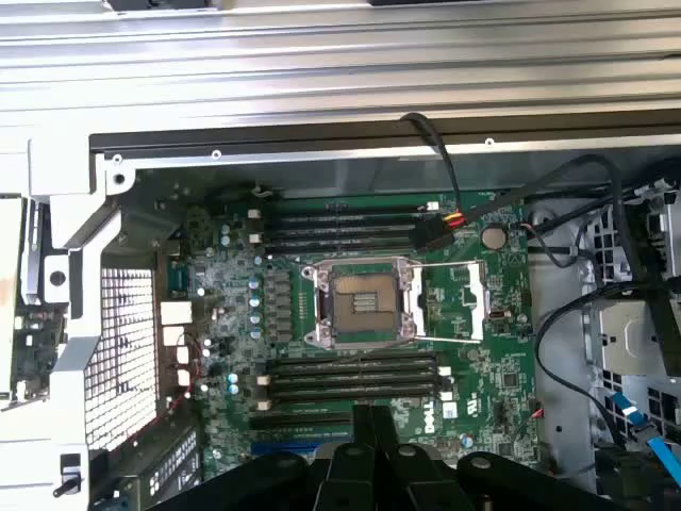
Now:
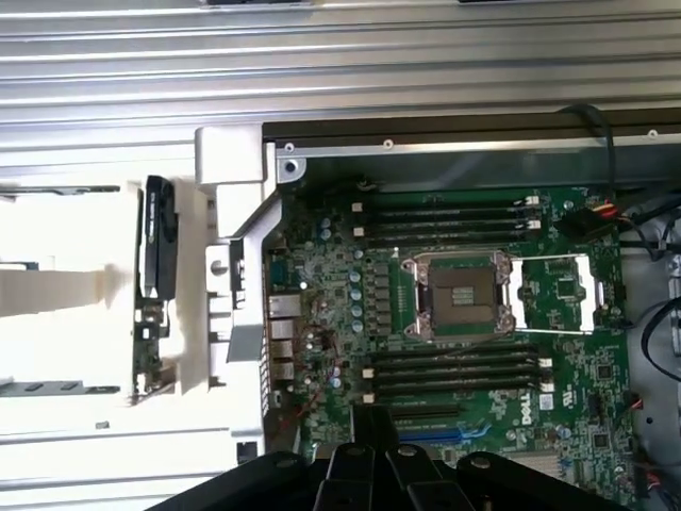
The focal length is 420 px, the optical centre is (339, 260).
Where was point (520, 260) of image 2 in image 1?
[421, 266]
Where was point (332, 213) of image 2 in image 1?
[233, 219]
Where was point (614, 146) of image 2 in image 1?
[449, 154]
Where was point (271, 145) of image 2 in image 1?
[100, 156]
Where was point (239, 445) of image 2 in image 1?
[63, 456]
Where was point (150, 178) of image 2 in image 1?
hidden
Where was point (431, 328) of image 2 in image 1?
[331, 335]
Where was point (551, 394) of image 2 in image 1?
[455, 402]
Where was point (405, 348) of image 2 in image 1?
[306, 355]
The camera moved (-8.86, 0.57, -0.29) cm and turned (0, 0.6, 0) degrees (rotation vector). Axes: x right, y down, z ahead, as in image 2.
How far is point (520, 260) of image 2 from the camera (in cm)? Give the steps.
Same point in image 1: (421, 266)
Lens distortion: small
Without the rotation = (421, 266) rotated by (0, -0.6, 0) degrees = (416, 266)
Disparity in x = 416 - 520 = -104 px
Pixels from centre = 416 - 339 = 77 px
Depth = (focal length * move right - pixels from centre * move ahead) / disparity = (420 * (-8.86) - 77 * (-0.29)) / (-104) = (-3721.2 - (-22.33)) / (-104) = -3698.87 / (-104) = 35.6 cm
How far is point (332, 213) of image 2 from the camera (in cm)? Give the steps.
Same point in image 1: (233, 219)
Lens distortion: small
Without the rotation = (233, 219) rotated by (0, -0.6, 0) degrees = (228, 219)
Disparity in x = 228 - 332 = -104 px
Pixels from centre = 228 - 339 = -111 px
Depth = (focal length * move right - pixels from centre * move ahead) / disparity = (420 * (-8.86) - (-111) * (-0.29)) / (-104) = (-3721.2 - 32.19) / (-104) = -3753.39 / (-104) = 36.1 cm
